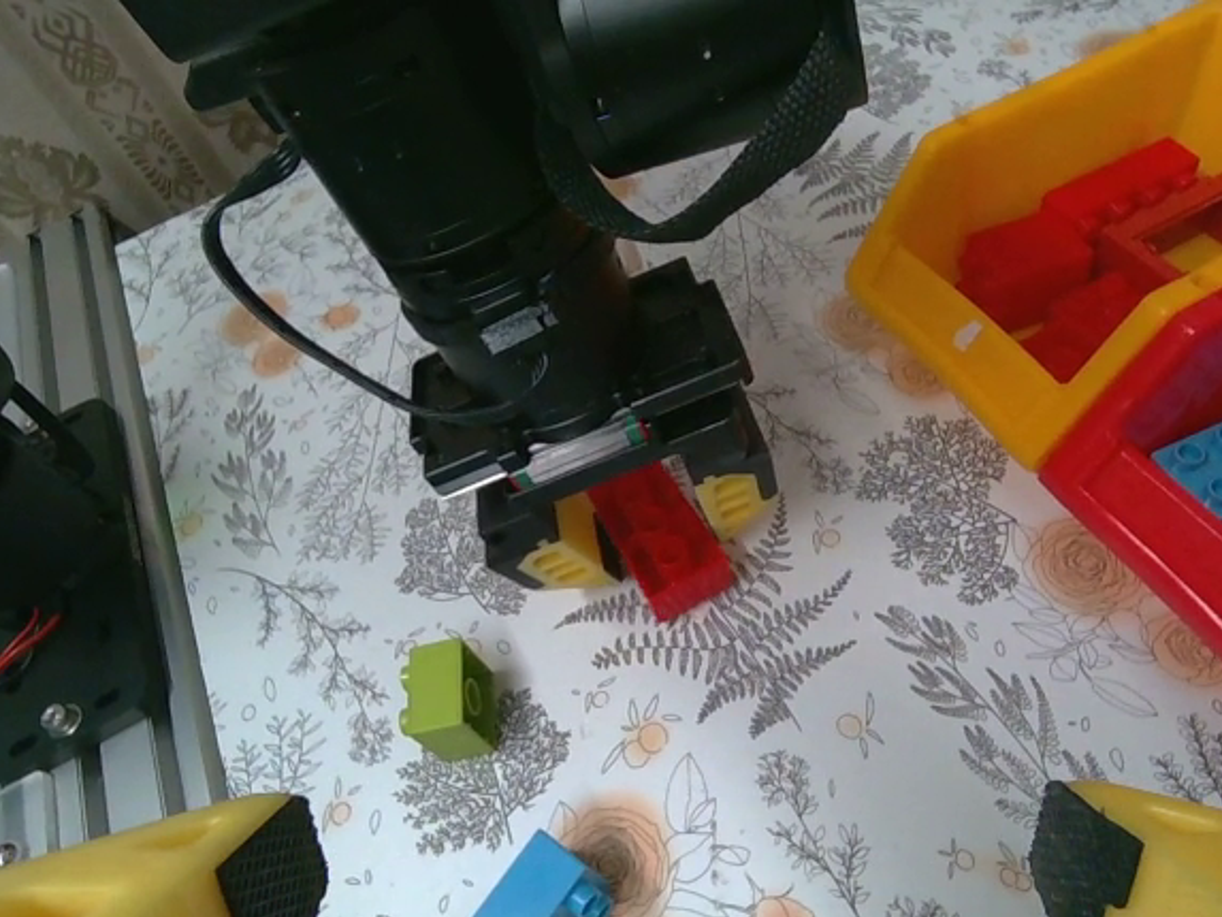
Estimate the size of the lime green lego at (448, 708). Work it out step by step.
Physical span ≈ 4.1 cm
Endpoints: (448, 640), (448, 760)
Apparent span = 760 − 640 = 120 px
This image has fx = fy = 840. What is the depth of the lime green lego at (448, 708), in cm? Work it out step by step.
Distance = focal length × physical span / apparent span = 840 × 4.1 / 120 = 28.7 cm
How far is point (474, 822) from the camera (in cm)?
28.3
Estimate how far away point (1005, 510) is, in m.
0.31
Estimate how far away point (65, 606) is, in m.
0.35
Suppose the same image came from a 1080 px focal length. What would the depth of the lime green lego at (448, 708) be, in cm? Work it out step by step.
Distance = focal length × physical span / apparent span = 1080 × 4.1 / 120 = 36.9 cm
